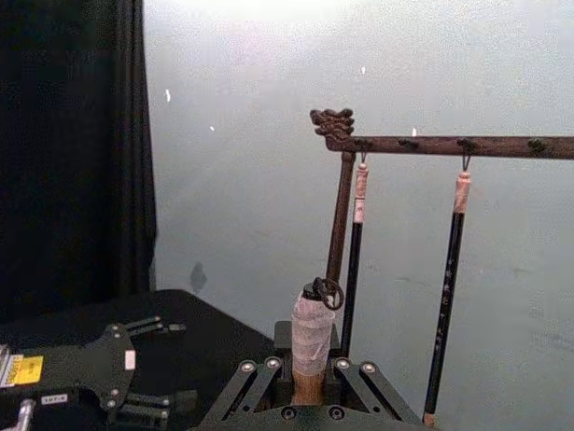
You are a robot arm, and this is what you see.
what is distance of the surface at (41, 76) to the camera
Around 78.5 centimetres
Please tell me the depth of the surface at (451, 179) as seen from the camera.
Around 42.0 centimetres
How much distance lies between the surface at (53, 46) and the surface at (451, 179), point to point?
Around 85.5 centimetres
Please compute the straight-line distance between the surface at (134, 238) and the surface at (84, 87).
Around 37.3 centimetres
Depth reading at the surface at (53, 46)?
Around 79.3 centimetres
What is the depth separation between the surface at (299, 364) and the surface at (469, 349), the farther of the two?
Around 29.3 centimetres
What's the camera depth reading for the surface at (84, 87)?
Around 84.4 centimetres
